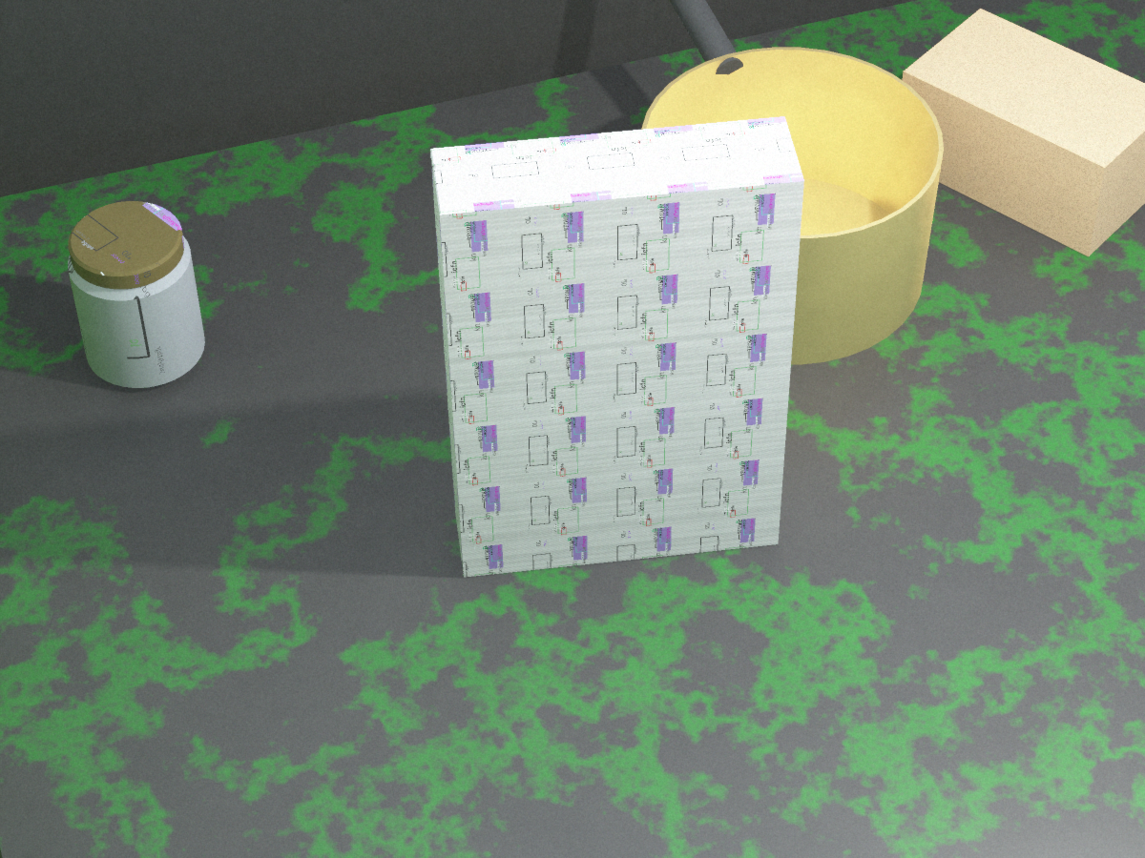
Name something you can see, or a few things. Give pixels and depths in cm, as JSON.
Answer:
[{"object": "jar", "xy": [135, 295], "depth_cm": 158.0}]

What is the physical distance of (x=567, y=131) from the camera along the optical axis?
5.997 feet

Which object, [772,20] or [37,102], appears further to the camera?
[772,20]

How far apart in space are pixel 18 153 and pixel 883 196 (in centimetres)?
63.5

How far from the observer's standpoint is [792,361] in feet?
5.416

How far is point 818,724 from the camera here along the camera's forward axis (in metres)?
1.443

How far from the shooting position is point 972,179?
1.756 meters

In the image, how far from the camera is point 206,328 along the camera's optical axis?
168.4 centimetres

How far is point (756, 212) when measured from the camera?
134.0cm

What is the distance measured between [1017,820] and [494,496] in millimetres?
358

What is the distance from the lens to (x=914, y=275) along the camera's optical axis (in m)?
1.657

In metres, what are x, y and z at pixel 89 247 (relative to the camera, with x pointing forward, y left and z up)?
(1.586, 0.310, 0.117)

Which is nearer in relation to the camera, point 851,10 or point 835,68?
point 835,68

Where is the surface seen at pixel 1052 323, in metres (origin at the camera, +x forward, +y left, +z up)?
(1.678, -0.326, 0.072)

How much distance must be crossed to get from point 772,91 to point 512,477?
41.3 centimetres

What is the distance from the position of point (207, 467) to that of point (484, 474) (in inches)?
8.90

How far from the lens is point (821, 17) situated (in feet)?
6.514

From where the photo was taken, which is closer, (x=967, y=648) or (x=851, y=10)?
(x=967, y=648)
